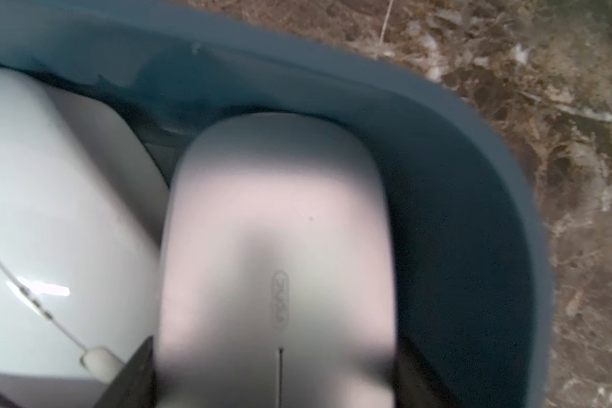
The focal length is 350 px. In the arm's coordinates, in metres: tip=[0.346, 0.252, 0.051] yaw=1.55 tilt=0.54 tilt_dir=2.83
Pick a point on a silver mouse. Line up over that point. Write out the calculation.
Silver mouse: pixel (275, 339)
Going straight down, the gripper lands at: (272, 357)
Offset right in the picture: about -0.002 m
Offset up in the picture: about 0.010 m
Picture right, in the arm's axes = (cos(yaw), sin(yaw)) = (cos(1.55), sin(1.55)) = (0.021, 1.000)
Picture up, in the arm's axes = (-sin(yaw), cos(yaw)) = (-1.000, 0.021)
Move = offset right * picture right + offset up * picture up = -0.002 * (0.021, 1.000) + 0.010 * (-1.000, 0.021) = (-0.010, -0.002) m
New position = tip + move = (0.346, 0.252) + (-0.010, -0.002) = (0.336, 0.250) m
Length of the move = sqrt((-0.010)^2 + (-0.002)^2) = 0.010 m
Lined up already (within 0.02 m)? 0.010 < 0.02, so yes
